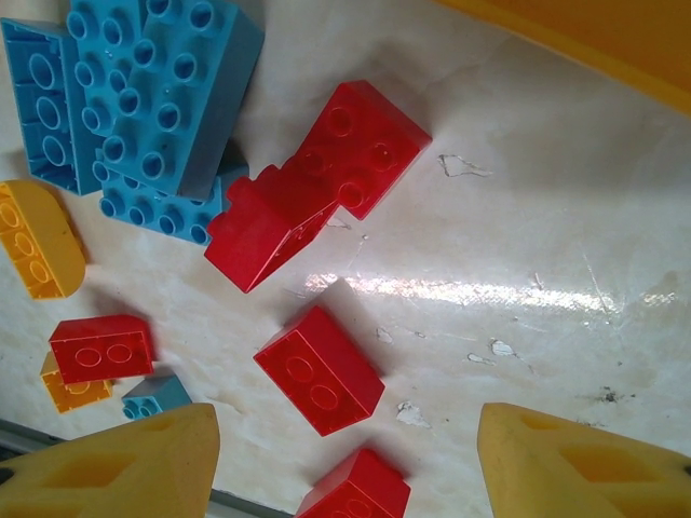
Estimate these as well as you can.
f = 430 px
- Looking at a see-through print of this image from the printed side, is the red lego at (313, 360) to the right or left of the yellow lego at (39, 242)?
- Right.
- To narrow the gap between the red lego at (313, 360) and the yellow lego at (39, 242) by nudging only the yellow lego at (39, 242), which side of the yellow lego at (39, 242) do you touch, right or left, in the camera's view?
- Left.
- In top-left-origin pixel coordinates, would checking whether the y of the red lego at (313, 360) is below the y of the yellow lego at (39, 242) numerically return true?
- No.
